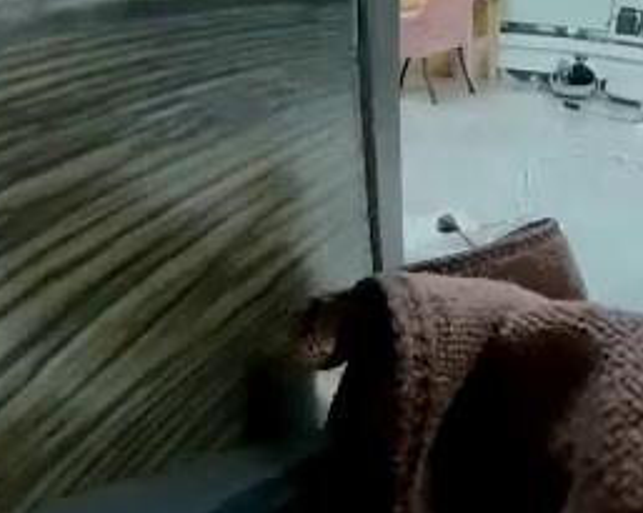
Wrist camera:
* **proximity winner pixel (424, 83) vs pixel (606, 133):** pixel (606, 133)
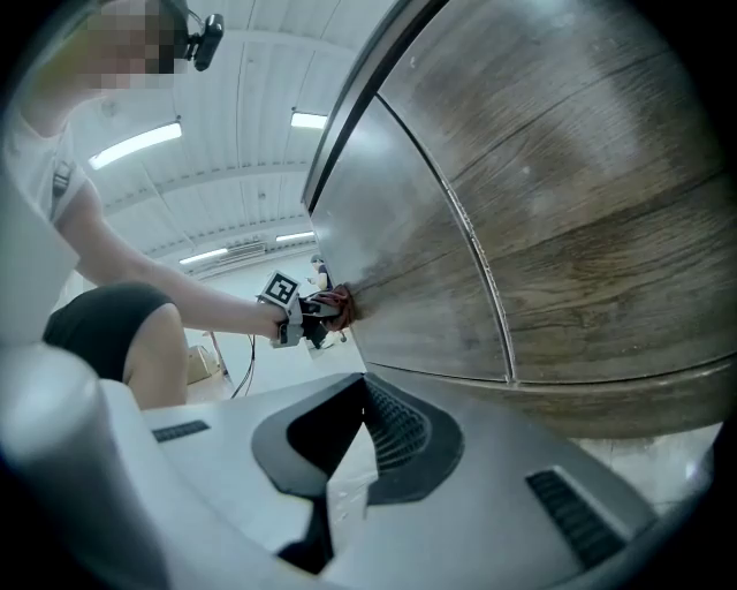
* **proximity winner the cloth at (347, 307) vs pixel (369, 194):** pixel (369, 194)
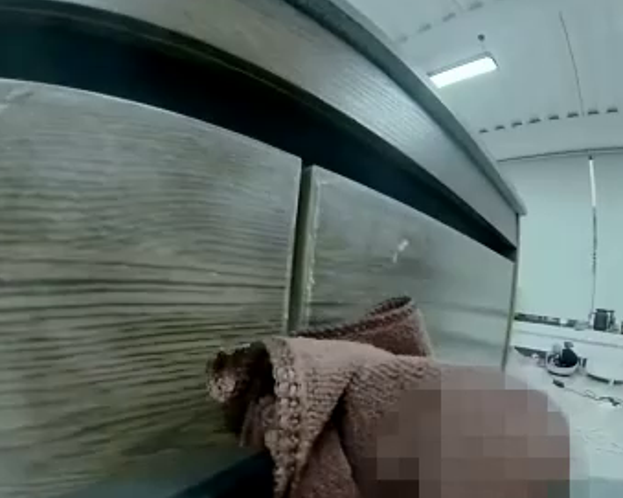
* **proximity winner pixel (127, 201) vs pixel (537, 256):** pixel (127, 201)
